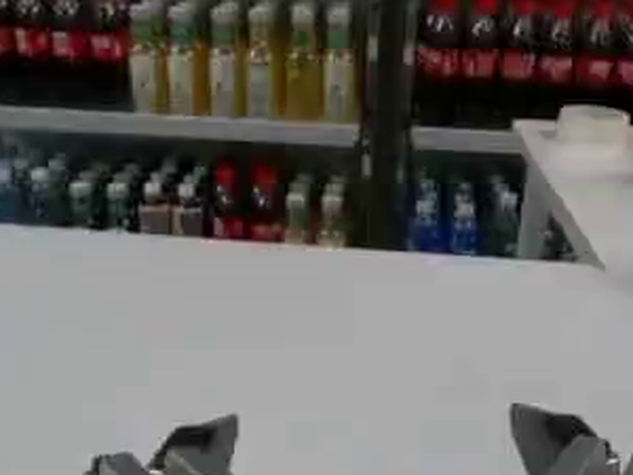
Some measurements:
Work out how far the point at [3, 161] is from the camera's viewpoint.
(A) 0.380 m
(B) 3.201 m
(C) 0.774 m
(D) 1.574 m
(D)
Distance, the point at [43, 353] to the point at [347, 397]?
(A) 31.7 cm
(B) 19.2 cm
(B)
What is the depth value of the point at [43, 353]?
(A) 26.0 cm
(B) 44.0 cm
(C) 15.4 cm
(B)
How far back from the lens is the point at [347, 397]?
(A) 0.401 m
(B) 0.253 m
(A)
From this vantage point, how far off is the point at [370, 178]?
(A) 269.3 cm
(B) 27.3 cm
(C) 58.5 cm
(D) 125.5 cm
(D)
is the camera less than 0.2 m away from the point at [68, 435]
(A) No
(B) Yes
(A)
